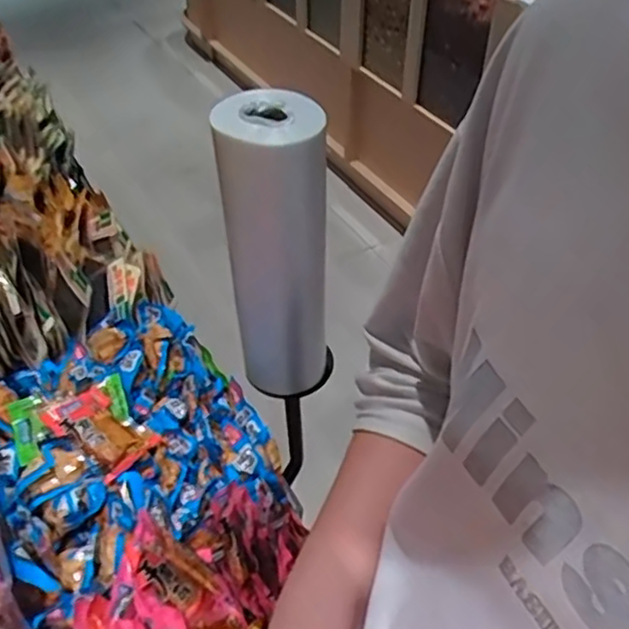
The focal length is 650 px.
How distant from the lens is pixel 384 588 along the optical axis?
361 millimetres

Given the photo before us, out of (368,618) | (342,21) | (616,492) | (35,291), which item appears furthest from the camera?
(342,21)

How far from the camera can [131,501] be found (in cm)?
60.6

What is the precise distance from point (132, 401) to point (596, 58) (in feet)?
1.889

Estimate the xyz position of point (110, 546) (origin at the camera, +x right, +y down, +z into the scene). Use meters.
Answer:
(-0.178, 0.203, 0.572)

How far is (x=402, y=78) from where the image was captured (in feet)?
6.905

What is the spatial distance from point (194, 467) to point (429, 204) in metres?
0.405

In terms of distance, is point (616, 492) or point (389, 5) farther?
point (389, 5)

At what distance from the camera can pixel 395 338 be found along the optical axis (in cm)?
47.4

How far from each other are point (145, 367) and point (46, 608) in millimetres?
257

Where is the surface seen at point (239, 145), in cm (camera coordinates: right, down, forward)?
(-5.7, -12.9, 49.9)

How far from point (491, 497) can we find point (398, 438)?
0.179 m

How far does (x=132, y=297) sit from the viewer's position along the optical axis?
0.781 m

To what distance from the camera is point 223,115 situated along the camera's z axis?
1.674 feet

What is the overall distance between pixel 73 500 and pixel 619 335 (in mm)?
526

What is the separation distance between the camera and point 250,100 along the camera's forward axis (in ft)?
1.719

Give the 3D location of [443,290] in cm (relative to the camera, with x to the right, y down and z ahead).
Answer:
(7.4, -1.4, 37.6)

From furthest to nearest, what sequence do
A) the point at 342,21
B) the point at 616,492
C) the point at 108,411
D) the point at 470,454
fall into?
the point at 342,21
the point at 108,411
the point at 470,454
the point at 616,492

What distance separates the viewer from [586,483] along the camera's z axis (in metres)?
0.221

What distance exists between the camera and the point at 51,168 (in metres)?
0.953

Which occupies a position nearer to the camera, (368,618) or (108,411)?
(368,618)

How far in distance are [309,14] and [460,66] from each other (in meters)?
0.889

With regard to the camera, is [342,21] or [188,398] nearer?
[188,398]
